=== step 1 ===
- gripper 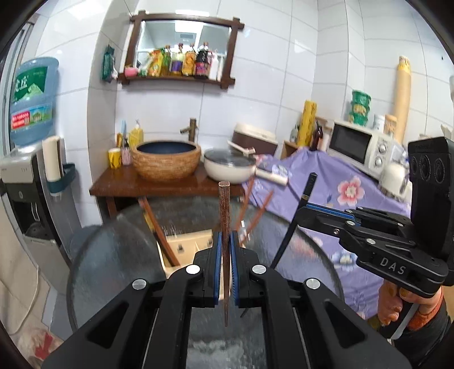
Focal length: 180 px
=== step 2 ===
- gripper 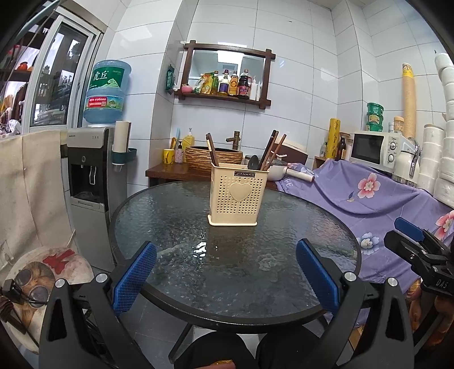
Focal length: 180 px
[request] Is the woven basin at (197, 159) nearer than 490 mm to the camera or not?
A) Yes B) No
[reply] B) No
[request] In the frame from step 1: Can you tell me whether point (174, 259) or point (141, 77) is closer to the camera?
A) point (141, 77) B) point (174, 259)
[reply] B) point (174, 259)
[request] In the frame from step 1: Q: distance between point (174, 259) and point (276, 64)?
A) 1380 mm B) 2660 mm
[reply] A) 1380 mm
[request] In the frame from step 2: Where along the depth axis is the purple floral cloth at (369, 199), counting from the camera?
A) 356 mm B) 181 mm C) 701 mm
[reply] C) 701 mm
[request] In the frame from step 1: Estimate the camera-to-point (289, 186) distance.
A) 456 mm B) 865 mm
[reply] B) 865 mm
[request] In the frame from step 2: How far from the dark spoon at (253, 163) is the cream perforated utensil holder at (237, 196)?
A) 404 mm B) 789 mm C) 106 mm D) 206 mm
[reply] C) 106 mm
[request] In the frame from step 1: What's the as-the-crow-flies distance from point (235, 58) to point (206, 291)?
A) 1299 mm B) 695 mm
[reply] A) 1299 mm
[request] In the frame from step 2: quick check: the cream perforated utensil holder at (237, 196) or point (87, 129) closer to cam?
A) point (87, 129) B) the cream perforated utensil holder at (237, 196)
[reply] B) the cream perforated utensil holder at (237, 196)
